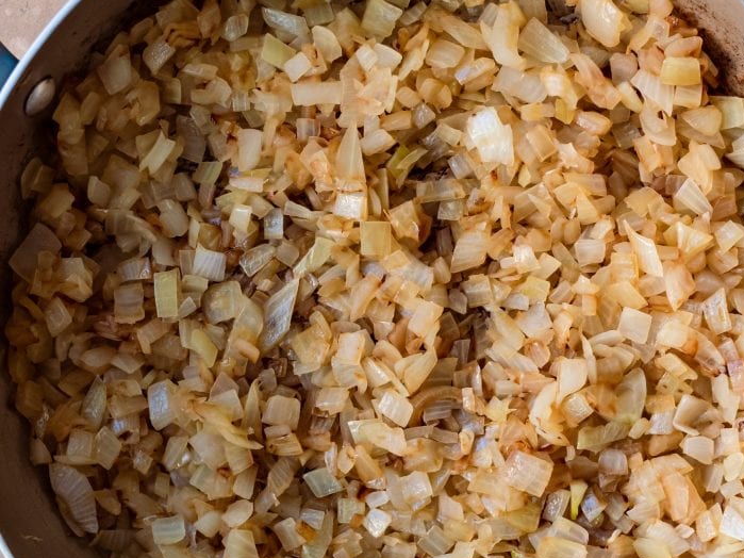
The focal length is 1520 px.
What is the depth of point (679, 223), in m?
0.475
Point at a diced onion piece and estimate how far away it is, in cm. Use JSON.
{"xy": [75, 497], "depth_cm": 47.9}
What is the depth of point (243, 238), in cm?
48.7
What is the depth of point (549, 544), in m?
0.472
